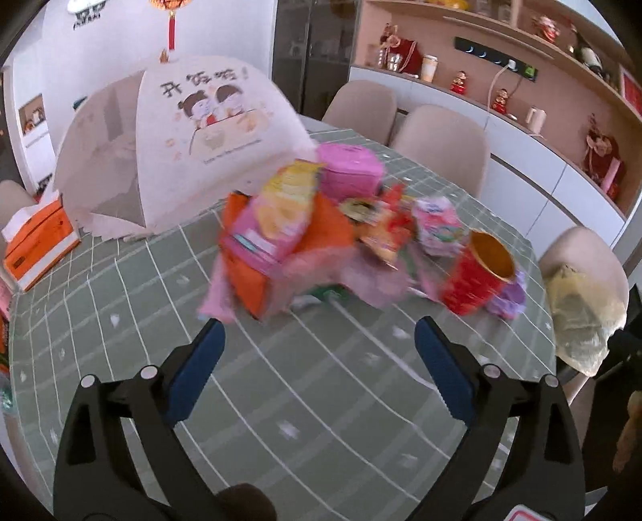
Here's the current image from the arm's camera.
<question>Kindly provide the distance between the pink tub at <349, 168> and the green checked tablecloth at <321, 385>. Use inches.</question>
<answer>Around 9.2 inches.</answer>
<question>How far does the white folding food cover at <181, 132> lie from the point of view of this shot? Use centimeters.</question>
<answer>Around 29.8 centimeters.</answer>
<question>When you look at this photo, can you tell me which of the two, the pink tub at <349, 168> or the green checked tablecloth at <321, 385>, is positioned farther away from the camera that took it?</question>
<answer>The pink tub.</answer>
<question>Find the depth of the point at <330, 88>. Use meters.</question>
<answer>Around 1.344 meters.</answer>
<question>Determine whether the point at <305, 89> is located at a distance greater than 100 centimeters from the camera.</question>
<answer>Yes.</answer>
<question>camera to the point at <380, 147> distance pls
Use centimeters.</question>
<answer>Around 58.6 centimeters.</answer>
